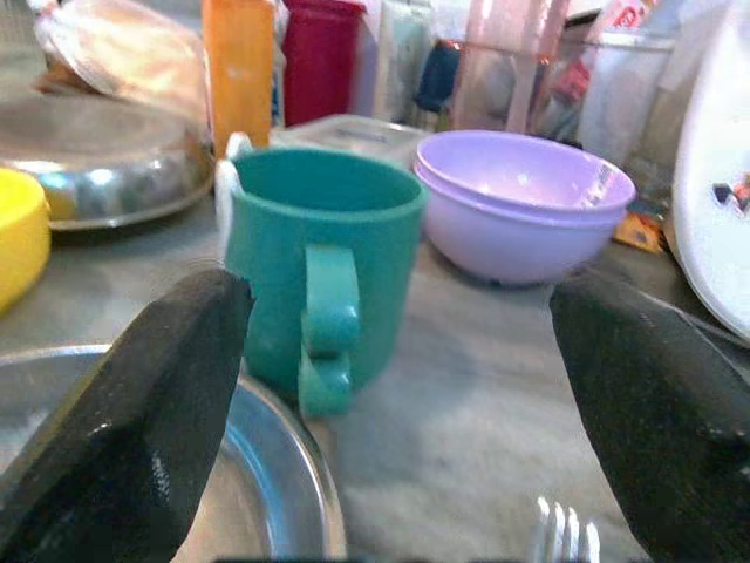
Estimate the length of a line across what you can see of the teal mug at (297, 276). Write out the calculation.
Physical size ≈ 6.7 cm
Edges: (225, 260), (404, 301)
Size in pixels = √((404 − 225)² + (301 − 260)²) = 184 px
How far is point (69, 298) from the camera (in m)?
0.253
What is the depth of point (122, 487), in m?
0.056
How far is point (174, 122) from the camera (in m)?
0.347
